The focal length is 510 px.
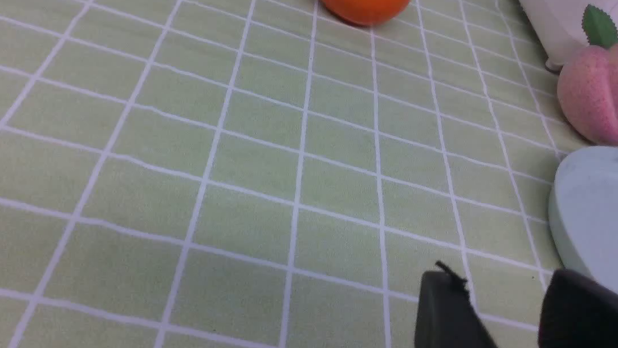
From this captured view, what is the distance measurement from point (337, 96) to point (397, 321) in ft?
0.511

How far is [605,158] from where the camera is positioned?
36.0 cm

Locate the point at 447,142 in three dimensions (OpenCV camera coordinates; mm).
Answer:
(90, -21, 337)

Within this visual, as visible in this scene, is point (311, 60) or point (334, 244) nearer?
point (334, 244)

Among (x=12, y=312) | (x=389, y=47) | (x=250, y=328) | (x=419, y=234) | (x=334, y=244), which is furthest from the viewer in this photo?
(x=389, y=47)

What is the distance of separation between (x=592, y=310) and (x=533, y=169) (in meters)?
0.270

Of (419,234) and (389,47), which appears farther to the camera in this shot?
(389,47)

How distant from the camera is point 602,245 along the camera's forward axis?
0.310 meters

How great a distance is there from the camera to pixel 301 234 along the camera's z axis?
245 millimetres

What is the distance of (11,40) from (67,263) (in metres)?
0.140

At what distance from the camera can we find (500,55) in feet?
1.479

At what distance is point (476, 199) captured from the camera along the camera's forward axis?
12.11 inches

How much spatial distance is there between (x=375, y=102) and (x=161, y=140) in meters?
0.148

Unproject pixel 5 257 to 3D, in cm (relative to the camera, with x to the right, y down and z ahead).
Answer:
(-11.2, 3.1, 19.0)

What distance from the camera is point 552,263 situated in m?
0.291

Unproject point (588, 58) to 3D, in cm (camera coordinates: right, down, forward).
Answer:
(20.2, -8.4, 37.8)

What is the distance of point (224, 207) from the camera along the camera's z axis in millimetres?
240

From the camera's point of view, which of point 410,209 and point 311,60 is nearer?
point 410,209

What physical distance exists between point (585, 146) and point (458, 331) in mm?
357

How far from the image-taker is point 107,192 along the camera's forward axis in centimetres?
22.4

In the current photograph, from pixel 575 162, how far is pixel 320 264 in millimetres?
210

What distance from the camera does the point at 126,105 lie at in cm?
26.4

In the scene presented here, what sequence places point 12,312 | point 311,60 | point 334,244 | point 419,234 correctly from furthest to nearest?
point 311,60 > point 419,234 > point 334,244 > point 12,312
